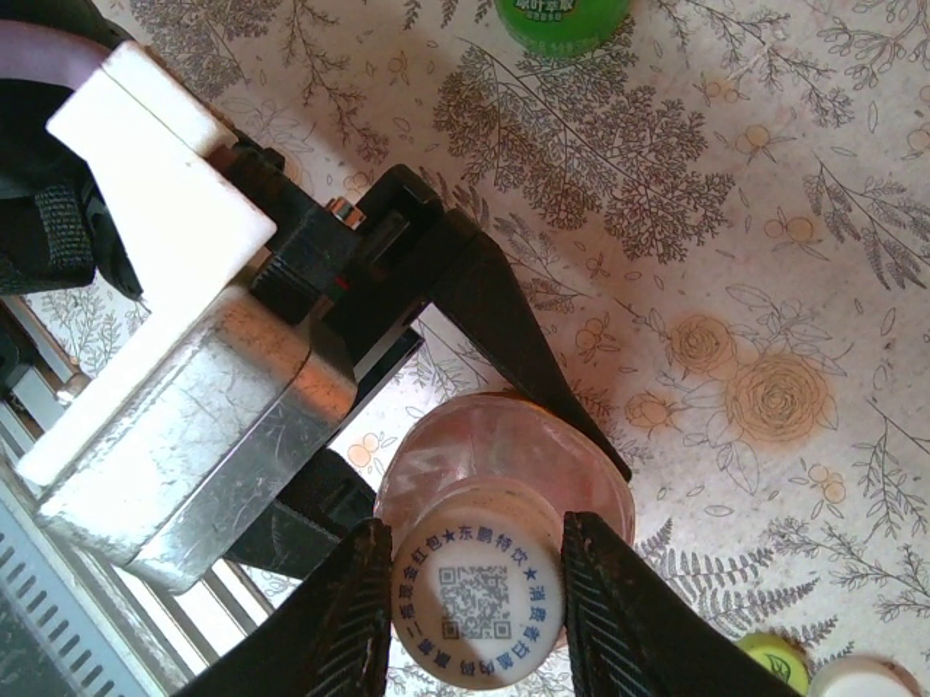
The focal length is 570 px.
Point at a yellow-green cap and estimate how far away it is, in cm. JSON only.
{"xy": [770, 649], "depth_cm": 24.8}
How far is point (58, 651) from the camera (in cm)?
32.7
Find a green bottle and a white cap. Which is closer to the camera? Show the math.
Green bottle: at (554, 28), depth ≈ 24.7 cm
White cap: at (475, 588), depth ≈ 8.9 cm
Comparison: 8.9 < 24.7
Closer: white cap
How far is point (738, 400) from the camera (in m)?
0.259
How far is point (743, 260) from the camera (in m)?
0.259
